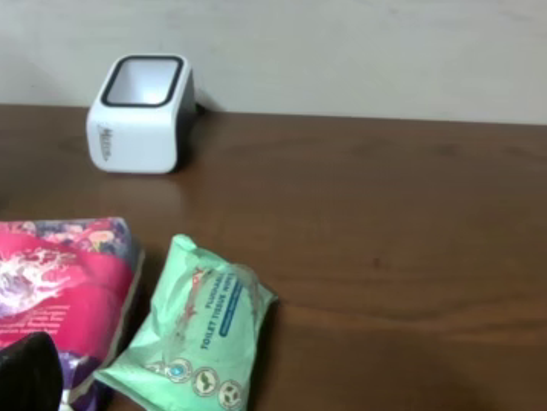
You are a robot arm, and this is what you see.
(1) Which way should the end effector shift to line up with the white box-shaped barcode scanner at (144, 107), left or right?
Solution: Left for the white box-shaped barcode scanner at (144, 107).
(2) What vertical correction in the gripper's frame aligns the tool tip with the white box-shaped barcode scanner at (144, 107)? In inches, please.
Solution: Shift 2.1 in down.
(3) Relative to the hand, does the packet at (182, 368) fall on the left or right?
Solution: Left, that's it.
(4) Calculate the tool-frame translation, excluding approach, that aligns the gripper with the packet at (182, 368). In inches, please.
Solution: Go 2.3 in left and 4.3 in down.
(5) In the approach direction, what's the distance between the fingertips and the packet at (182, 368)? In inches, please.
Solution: Approx. 4.4 in.
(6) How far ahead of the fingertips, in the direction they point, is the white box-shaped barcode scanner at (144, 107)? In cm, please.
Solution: About 38.1 cm.
